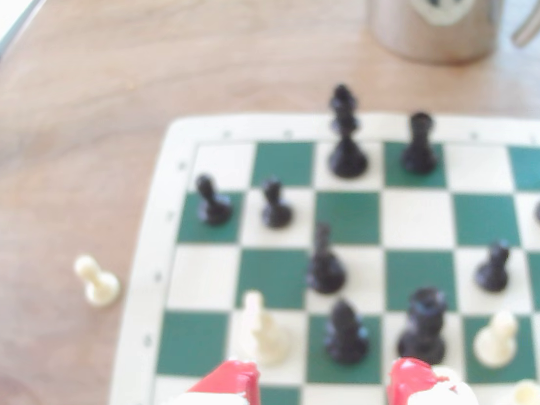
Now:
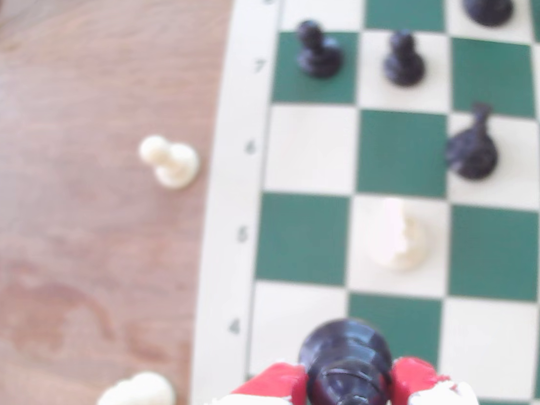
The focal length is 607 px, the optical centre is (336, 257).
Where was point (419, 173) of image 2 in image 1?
[284, 292]
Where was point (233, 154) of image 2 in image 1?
[145, 282]
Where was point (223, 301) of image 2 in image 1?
[131, 390]
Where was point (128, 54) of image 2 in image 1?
[72, 206]
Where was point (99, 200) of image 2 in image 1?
[43, 314]
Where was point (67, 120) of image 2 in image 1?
[23, 253]
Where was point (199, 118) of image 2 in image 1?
[121, 256]
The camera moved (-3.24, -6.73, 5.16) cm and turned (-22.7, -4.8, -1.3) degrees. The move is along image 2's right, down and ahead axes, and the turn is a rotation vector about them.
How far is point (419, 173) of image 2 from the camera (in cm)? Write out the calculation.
Match in image 1: (284, 292)
Lens distortion: small
Corrected for the turn = (284, 292) rotated by (22.7, 4.8, 1.3) degrees = (336, 43)
Disparity in y = 43 − 173 = -130 px
Pixels from centre = 43 − 257 = -214 px
Depth = (focal length × move down − pixels from centre × move ahead) / disparity = (607 × (-6.73) − (-214) × 5.16) / (-130) = (-4085.11 − (-1104.24)) / (-130) = -2980.87 / (-130) = 22.9 cm
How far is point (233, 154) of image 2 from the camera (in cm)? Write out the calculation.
Match in image 1: (145, 282)
Lens distortion: too large to triangulate
Estimated depth ≈ 24.5 cm
